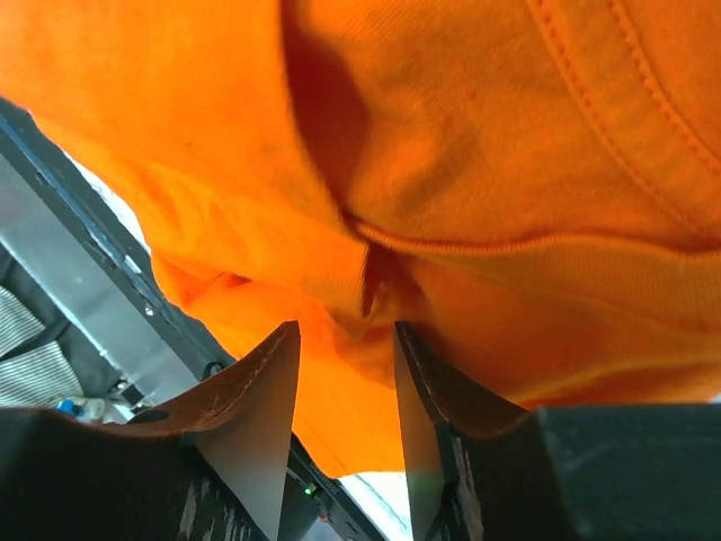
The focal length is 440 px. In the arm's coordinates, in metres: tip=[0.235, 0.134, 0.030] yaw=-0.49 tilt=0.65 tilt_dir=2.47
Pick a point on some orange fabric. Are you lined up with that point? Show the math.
Orange fabric: at (484, 171)
Spot straight below the gripper: (345, 331)
Error right in the image ≈ 0.037 m
Error up in the image ≈ 0.074 m
Image right, in the arm's axes = (cos(yaw), sin(yaw)) = (cos(-0.49), sin(-0.49)) = (0.882, -0.471)
Image up, in the arm's axes = (-sin(yaw), cos(yaw)) = (0.471, 0.882)
Move = error right × image right + error up × image up = 0.037 × (0.882, -0.471) + 0.074 × (0.471, 0.882) = (0.067, 0.048) m
Goal = tip + move = (0.235, 0.134) + (0.067, 0.048) = (0.302, 0.182) m
Distance to move = √(0.067² + 0.048²) = 0.082 m
Lined up (within 0.02 m)? 0.082 ≥ 0.02, so no
